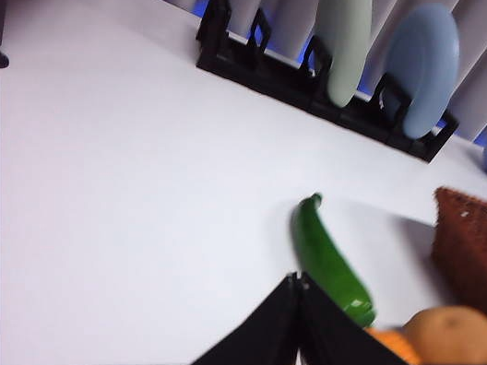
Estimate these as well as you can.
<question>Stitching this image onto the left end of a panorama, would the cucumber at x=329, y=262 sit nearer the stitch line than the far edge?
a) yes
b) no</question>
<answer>a) yes</answer>
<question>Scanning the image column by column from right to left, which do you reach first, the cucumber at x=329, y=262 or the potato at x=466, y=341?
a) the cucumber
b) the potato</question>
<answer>b) the potato</answer>
